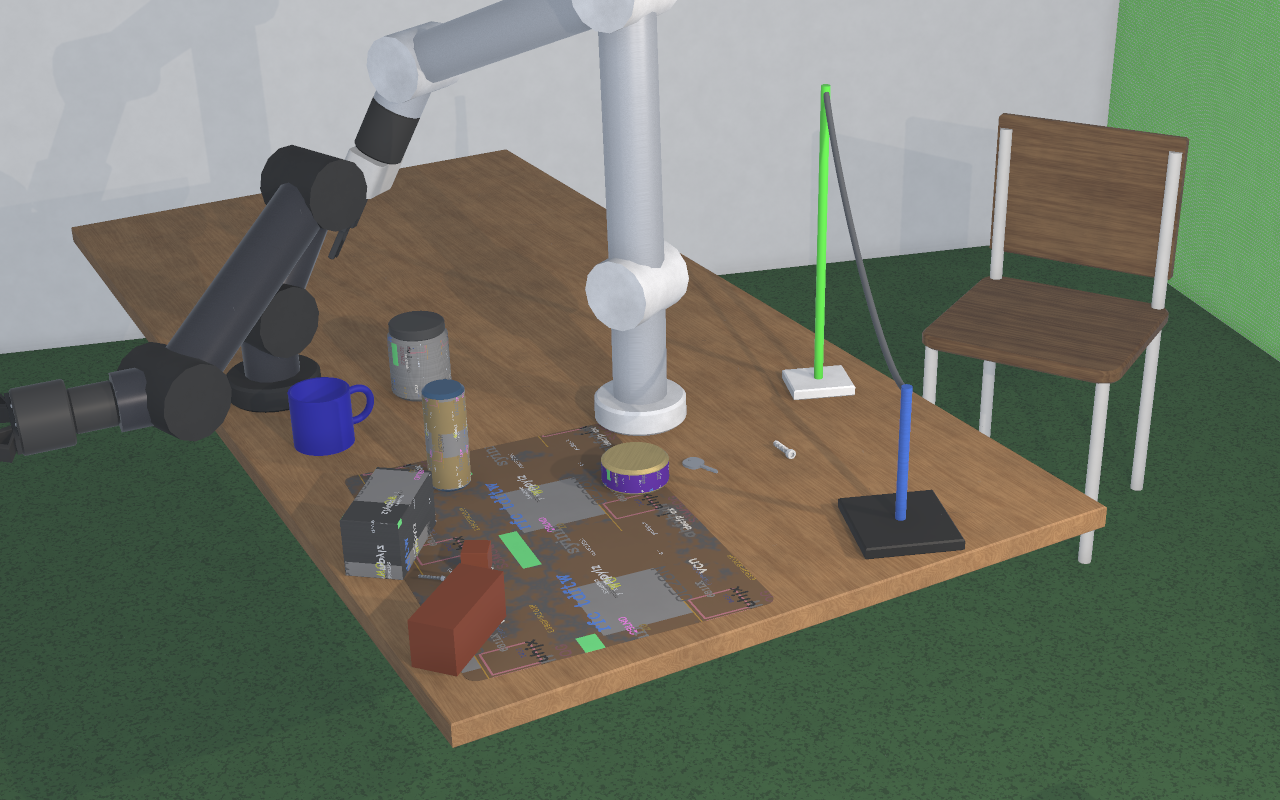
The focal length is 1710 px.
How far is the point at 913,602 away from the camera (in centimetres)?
359.1

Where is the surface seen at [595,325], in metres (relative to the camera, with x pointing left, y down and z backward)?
(0.068, -0.113, -2.600)

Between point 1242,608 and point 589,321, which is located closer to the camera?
point 589,321

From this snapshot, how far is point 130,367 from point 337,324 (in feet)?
1.762

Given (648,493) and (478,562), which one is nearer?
(478,562)

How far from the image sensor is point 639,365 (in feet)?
7.344

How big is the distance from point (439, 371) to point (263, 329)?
0.244 metres

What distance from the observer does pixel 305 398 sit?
7.434ft

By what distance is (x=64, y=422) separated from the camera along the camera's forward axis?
205.5 centimetres

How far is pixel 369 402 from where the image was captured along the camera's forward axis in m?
2.279

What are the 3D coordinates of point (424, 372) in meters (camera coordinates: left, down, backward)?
(0.296, -0.038, -2.346)

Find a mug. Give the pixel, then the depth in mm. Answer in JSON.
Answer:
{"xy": [325, 415], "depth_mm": 2205}

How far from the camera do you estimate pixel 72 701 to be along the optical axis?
10.944 feet

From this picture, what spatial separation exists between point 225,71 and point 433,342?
2647 millimetres

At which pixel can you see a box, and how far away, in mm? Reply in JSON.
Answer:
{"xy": [388, 523], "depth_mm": 1913}

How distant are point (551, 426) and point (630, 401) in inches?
4.51

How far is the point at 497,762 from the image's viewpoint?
10.280 feet

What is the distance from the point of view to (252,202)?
3.160 meters

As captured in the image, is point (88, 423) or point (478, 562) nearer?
point (478, 562)
